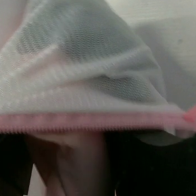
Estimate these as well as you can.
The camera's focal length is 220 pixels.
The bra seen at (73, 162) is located 0.06 meters from the end effector's fingertips.
